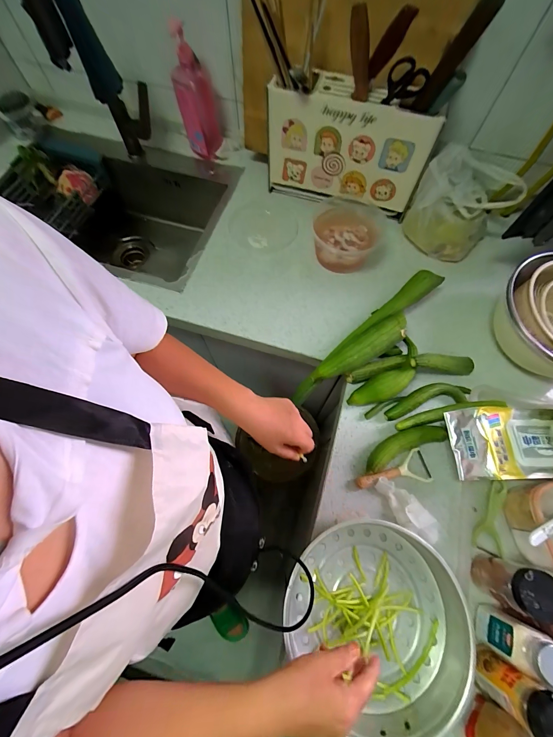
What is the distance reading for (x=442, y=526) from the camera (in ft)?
1.70

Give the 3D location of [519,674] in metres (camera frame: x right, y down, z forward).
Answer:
(0.313, 0.394, 0.385)

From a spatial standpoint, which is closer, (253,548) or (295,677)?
(295,677)

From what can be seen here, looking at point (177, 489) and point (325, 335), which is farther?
point (325, 335)

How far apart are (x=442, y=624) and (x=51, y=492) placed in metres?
0.58

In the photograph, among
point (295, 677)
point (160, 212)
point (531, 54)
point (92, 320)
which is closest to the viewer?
point (92, 320)

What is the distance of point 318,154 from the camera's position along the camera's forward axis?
68.0cm

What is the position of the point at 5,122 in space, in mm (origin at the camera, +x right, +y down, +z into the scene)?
(-752, -682, 829)

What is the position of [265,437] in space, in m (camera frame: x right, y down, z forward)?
(-0.016, 0.097, 0.424)

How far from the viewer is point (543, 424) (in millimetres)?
493

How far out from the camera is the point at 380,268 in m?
0.72

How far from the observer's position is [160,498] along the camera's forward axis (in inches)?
8.86

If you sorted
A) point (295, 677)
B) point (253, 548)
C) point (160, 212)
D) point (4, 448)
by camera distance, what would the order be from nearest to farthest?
point (4, 448) < point (295, 677) < point (253, 548) < point (160, 212)

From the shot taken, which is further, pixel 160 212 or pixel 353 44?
pixel 160 212

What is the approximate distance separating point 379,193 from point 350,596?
820 millimetres

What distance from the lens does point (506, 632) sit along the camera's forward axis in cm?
40.6

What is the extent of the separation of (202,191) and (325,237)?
429 mm

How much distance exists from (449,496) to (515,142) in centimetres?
81.6

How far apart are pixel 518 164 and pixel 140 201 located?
1.07 m

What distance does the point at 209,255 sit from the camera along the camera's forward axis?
744 millimetres

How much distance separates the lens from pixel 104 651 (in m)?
0.21

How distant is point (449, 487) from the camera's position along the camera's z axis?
21.43 inches

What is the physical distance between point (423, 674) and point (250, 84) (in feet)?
3.81
